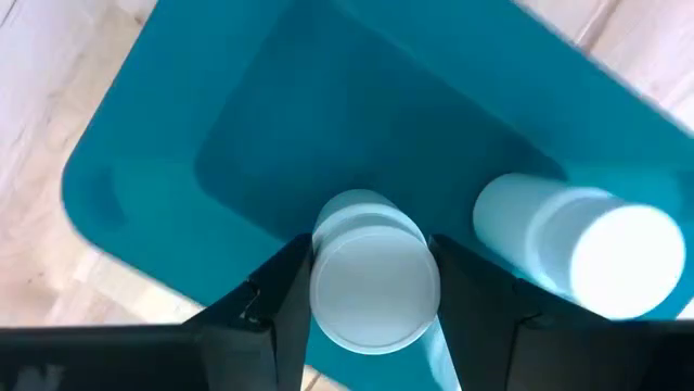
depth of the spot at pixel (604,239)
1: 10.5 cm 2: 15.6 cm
1
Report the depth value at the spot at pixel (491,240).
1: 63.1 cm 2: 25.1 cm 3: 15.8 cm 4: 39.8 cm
3
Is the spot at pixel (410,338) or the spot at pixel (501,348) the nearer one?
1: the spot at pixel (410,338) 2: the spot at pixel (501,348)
2
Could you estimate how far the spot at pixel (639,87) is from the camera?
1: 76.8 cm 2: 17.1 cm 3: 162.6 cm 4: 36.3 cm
2
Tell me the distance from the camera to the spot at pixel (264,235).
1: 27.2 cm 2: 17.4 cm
2
